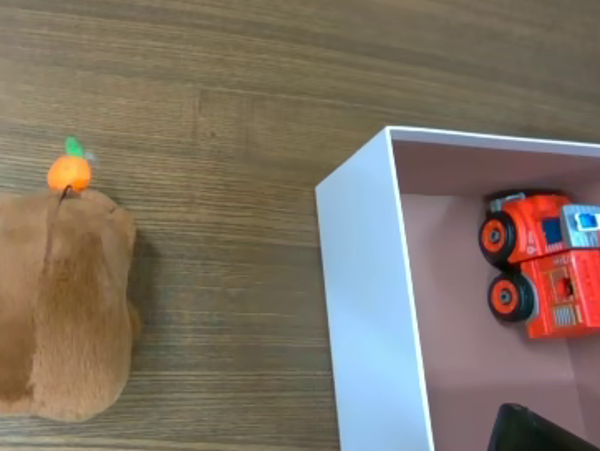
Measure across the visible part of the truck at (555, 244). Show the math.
Actual span: about 9.5 cm
Edge pixels: (545, 191), (573, 336)
Apparent span = sqrt((573 - 545)^2 + (336 - 191)^2) = 148 px
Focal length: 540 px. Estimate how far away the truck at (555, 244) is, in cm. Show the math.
Depth = focal length * actual span / apparent span = 540 * 9.5 / 148 = 34.7 cm
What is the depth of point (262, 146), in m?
0.361
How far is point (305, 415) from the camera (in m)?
0.319
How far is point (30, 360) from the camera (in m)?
0.211
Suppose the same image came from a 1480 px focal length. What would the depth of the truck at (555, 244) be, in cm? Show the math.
Depth = focal length * actual span / apparent span = 1480 * 9.5 / 148 = 95.0 cm
